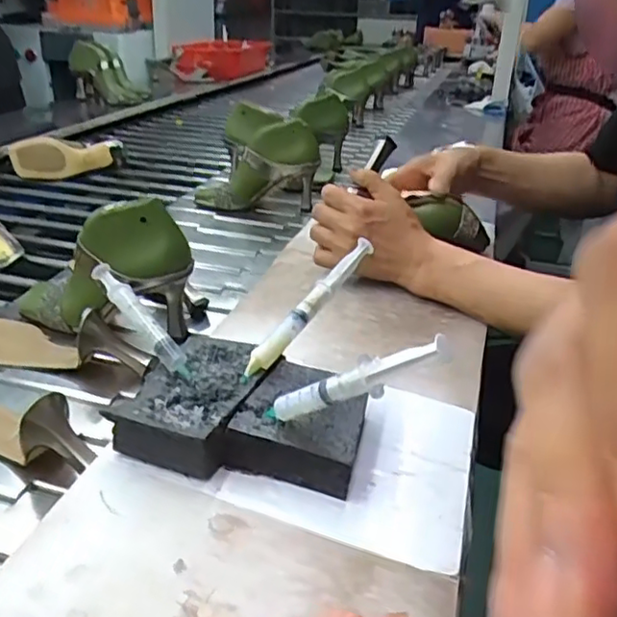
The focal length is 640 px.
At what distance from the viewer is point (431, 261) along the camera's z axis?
676 millimetres

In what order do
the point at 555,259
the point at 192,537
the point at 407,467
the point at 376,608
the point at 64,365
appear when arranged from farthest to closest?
the point at 555,259, the point at 64,365, the point at 407,467, the point at 192,537, the point at 376,608

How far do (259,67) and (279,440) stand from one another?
8.201 ft

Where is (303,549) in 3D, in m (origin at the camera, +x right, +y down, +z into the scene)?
(-0.003, 0.143, 0.381)

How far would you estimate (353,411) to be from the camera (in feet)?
1.468

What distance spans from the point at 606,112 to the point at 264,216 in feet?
5.494

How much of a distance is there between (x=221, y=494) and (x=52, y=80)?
223.4 centimetres

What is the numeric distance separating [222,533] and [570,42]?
207.0 centimetres

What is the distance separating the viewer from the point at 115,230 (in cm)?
65.2

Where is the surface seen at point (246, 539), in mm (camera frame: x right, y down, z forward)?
(-37, 139, 385)

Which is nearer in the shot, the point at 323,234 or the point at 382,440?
the point at 382,440

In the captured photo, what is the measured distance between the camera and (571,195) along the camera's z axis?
911 millimetres

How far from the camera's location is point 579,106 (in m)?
2.179

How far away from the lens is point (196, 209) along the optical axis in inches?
43.12

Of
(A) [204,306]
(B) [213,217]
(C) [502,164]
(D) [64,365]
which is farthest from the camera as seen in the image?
(B) [213,217]

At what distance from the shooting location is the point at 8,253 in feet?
2.832

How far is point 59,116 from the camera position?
2340mm

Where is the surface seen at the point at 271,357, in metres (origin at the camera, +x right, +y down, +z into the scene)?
(-0.028, 0.038, 0.489)

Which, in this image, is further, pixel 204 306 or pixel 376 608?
pixel 204 306

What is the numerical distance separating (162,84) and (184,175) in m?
1.208

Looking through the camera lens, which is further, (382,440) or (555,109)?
(555,109)

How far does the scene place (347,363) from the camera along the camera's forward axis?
1.875 feet

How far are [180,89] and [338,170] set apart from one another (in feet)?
4.130
